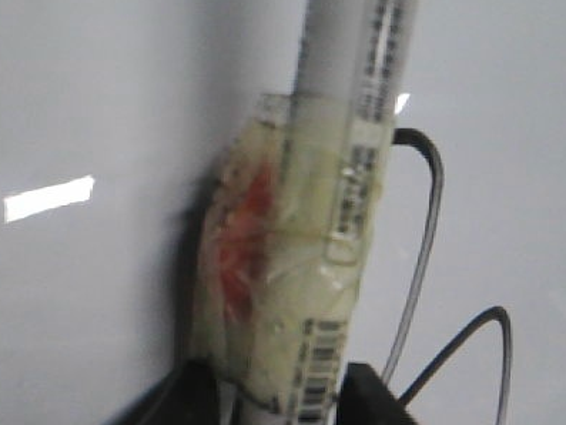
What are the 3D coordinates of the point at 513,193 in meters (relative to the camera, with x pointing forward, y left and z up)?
(0.171, -0.056, 0.005)

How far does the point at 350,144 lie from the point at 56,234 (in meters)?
0.05

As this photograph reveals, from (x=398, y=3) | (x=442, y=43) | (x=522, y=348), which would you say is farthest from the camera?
(x=522, y=348)

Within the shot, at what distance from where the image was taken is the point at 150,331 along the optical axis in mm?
116

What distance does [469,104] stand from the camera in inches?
6.04

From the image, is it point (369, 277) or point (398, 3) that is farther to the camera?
point (369, 277)

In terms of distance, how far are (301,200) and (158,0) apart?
0.04 metres

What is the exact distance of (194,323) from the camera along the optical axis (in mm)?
108

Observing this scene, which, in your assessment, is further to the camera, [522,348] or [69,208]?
[522,348]

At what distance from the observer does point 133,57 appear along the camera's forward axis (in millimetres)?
105

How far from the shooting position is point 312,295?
0.09 metres

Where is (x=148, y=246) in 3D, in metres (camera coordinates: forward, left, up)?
(0.112, 0.021, -0.005)

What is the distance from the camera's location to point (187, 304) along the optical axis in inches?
4.68

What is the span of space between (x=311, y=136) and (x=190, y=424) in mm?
40

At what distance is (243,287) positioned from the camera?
9.5cm

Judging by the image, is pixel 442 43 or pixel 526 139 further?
pixel 526 139

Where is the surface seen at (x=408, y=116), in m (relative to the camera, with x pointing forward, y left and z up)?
(0.143, -0.025, 0.019)

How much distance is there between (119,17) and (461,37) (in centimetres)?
7.6

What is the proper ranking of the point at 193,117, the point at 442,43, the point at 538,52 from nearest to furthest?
the point at 193,117
the point at 442,43
the point at 538,52

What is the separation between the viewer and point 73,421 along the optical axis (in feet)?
0.36

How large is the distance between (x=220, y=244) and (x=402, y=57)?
35 millimetres

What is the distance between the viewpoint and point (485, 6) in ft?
0.49

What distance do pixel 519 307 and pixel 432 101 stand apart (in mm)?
69
